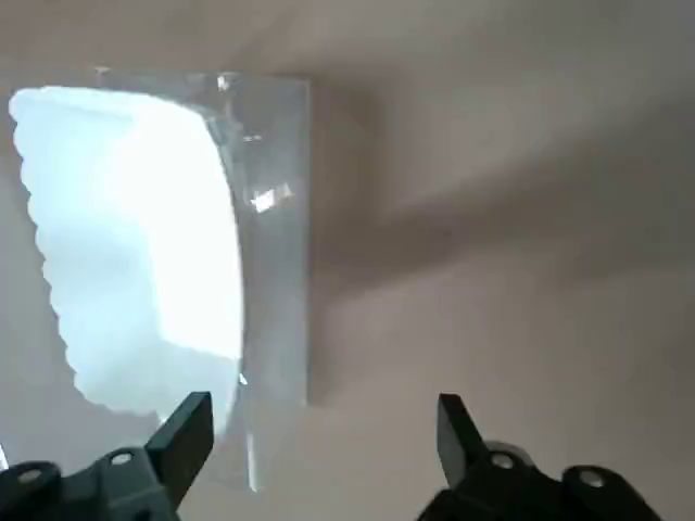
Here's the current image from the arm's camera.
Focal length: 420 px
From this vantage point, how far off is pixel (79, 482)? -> 9.9 centimeters
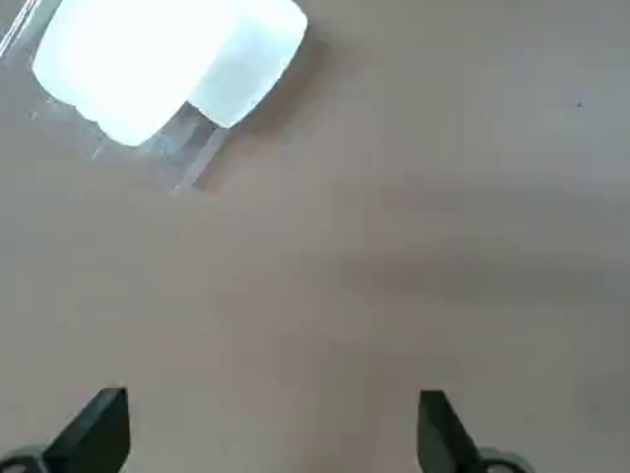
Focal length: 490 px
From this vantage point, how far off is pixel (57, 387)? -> 64.8 centimeters
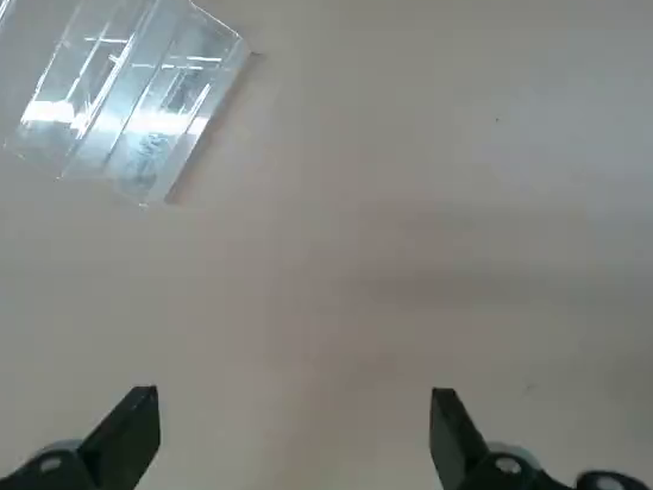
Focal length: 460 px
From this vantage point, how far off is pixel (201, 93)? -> 58.6 centimeters
